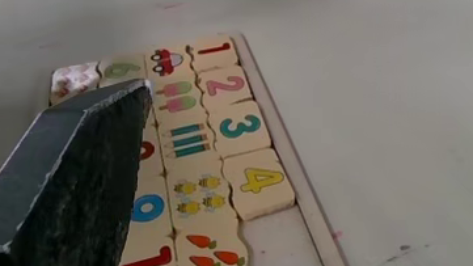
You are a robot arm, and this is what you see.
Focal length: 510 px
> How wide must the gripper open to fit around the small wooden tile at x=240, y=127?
Just about 2.7 centimetres.
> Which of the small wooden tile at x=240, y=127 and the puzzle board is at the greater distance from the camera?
The small wooden tile, I'd say.
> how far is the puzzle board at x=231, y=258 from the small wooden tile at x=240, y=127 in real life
Around 7.5 centimetres, point to point.
